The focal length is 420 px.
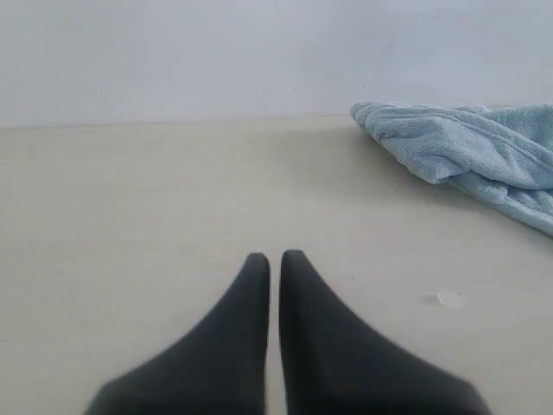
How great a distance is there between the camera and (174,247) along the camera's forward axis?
385mm

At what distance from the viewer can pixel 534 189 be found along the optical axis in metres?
0.479

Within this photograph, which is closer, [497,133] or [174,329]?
[174,329]

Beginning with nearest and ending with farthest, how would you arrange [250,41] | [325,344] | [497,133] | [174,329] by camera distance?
1. [325,344]
2. [174,329]
3. [497,133]
4. [250,41]

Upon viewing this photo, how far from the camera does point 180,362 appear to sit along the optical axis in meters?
0.064

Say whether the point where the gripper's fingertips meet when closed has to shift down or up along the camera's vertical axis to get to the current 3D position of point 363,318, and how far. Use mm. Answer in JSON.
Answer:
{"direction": "down", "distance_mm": 67}

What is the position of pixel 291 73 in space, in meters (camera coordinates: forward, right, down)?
(0.640, 0.025, -0.171)

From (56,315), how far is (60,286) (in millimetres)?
30

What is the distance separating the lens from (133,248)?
15.04 inches

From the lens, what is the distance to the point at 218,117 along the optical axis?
0.659 meters

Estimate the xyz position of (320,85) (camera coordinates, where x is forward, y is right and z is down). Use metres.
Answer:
(0.656, 0.069, -0.158)

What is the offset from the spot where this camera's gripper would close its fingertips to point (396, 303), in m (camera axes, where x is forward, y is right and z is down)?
(0.219, 0.094, 0.060)

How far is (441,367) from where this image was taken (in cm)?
29.3

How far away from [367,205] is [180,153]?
244 millimetres

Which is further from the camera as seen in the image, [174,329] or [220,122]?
[220,122]

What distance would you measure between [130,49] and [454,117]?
42.9 cm

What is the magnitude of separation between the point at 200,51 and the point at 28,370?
1.479 ft

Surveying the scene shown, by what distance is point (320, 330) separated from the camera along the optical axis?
75 millimetres

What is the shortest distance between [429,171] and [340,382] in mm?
442

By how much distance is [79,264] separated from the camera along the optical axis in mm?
362

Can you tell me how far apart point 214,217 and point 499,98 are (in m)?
0.543

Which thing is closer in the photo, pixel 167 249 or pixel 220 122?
pixel 167 249

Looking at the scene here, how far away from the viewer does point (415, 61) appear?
0.652 meters

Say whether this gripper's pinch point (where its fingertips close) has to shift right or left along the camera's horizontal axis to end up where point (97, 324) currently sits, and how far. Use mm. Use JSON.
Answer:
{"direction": "left", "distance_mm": 131}

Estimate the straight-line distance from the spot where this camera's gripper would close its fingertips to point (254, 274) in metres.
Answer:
0.024

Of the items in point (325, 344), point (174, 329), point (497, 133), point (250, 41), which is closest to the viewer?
point (325, 344)

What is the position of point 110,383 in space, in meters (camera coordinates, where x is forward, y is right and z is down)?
(0.275, -0.105, 0.125)
